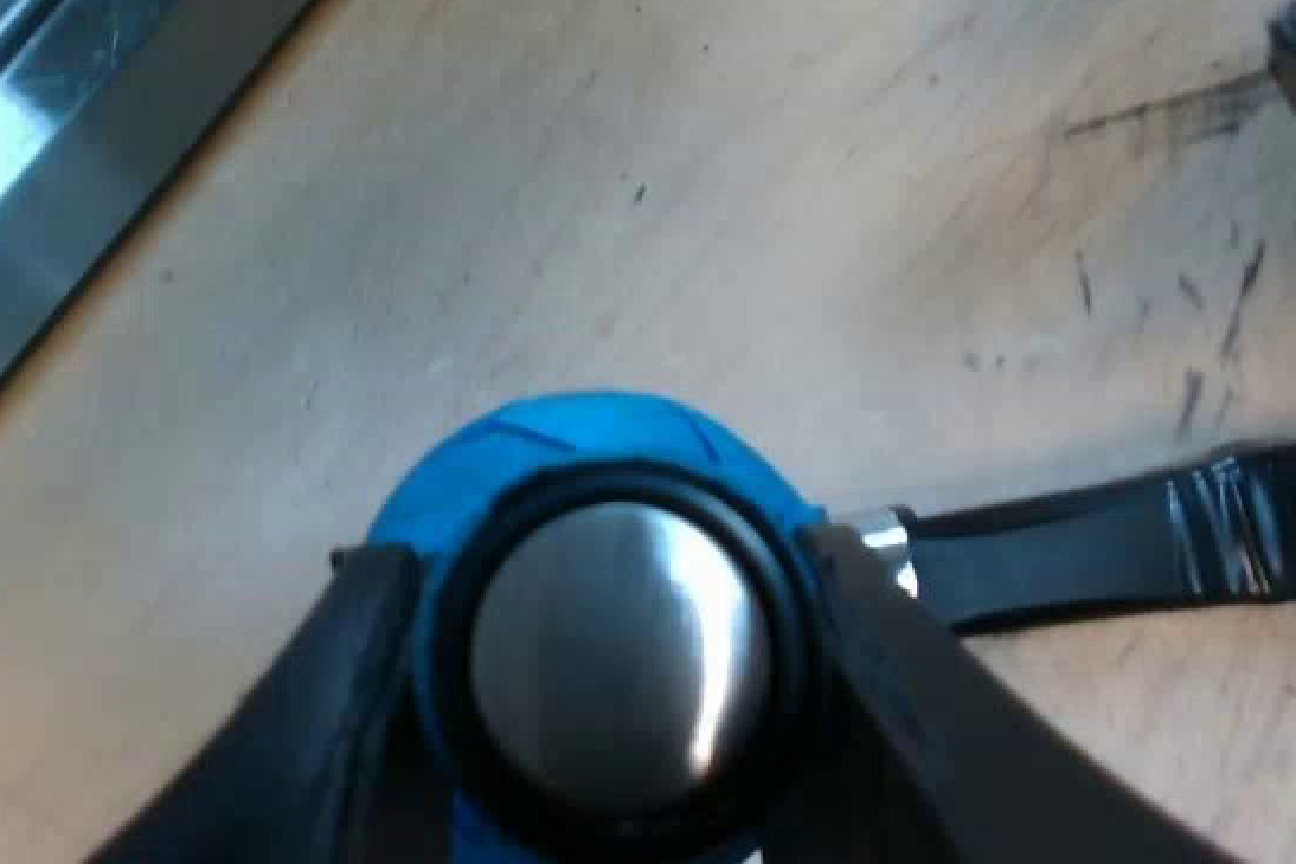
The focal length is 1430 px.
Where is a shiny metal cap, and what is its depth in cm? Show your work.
Pixel: (619, 649)
Edge pixels: (537, 531), (700, 784)
Span in pixels = sqrt((700 - 537)**2 + (784 - 531)**2) = 301 px
Real span ~ 1.7 cm
Depth = focal length * real span / span in pixels = 1430 * 1.7 / 301 = 8.1 cm
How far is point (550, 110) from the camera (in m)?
0.275
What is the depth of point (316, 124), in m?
0.272
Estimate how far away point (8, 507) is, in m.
0.250
